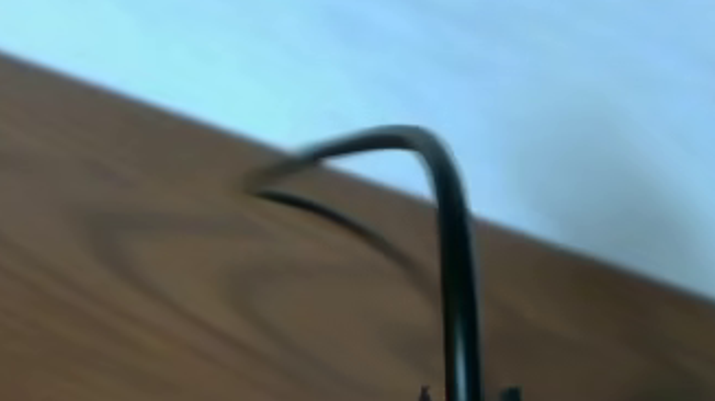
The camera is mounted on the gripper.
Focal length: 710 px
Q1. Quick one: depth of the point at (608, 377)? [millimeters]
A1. That's 376mm.

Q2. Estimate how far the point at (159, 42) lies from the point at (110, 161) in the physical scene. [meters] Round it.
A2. That's roughly 0.08m.

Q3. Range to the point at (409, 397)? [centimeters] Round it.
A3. It's 37cm away.

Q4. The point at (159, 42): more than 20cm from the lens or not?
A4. yes

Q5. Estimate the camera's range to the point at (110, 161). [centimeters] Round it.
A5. I'd say 47cm.

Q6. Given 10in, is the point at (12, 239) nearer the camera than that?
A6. no

